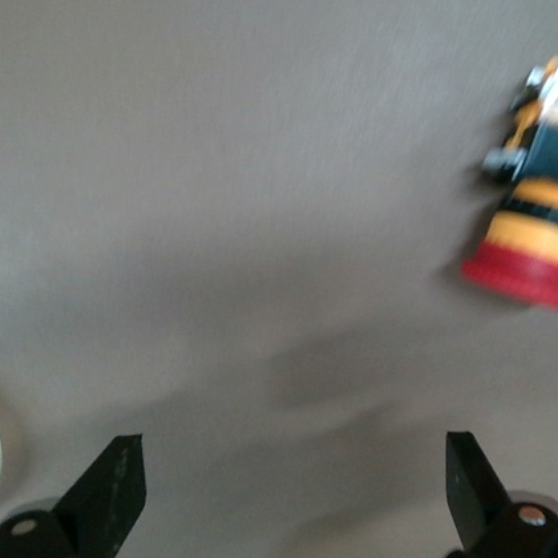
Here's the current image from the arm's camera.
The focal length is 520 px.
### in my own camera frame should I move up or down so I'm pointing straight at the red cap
up

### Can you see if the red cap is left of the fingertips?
Nope

